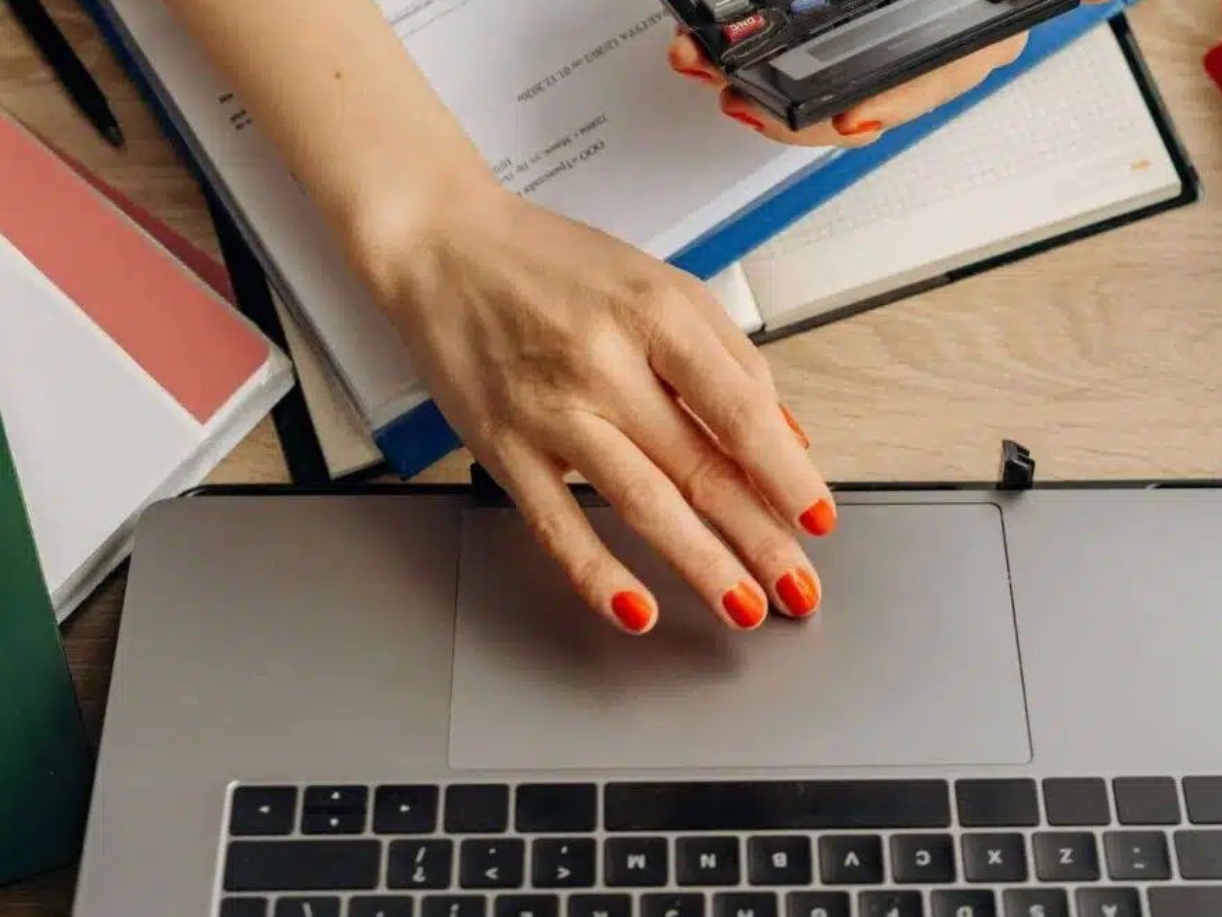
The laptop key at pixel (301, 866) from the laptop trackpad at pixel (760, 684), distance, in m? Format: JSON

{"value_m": 0.131}

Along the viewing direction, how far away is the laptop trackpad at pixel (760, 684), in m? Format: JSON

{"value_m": 0.570}

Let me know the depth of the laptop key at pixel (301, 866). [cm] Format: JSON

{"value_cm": 54.4}

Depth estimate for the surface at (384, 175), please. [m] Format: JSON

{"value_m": 0.605}

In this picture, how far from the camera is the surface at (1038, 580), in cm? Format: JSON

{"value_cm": 58.5}

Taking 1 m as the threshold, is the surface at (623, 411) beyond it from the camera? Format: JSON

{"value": false}

